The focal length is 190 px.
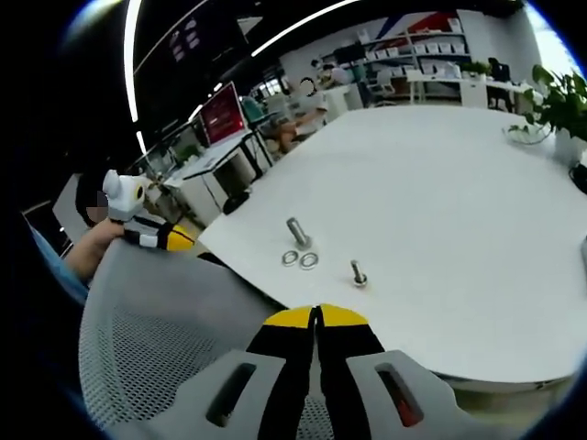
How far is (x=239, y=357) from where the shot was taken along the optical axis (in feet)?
0.177

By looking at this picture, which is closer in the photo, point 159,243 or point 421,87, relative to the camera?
point 159,243

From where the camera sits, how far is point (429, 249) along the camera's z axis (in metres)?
0.266

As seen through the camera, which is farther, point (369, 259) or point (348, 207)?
point (348, 207)

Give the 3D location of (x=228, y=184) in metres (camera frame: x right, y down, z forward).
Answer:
(-0.979, -0.437, 2.279)

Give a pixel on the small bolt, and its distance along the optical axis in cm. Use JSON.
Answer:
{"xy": [358, 272], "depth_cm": 25.7}

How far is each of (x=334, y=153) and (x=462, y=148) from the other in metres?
0.457

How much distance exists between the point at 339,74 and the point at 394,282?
444.5 cm

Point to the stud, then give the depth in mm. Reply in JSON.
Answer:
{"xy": [297, 233], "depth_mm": 361}

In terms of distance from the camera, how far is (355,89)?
10.535 ft

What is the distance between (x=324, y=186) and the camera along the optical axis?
0.530 metres

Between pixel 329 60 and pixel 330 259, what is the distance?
4721 millimetres

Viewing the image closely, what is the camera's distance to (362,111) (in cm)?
107.3

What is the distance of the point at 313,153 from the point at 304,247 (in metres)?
0.498

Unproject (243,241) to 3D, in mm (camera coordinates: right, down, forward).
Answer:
(-164, 57, 484)

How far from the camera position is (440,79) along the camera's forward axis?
65.09 inches

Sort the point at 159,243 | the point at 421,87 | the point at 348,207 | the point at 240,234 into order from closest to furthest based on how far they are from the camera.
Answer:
the point at 159,243
the point at 348,207
the point at 240,234
the point at 421,87

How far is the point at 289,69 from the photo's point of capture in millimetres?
3875

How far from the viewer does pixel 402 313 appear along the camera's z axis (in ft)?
0.708
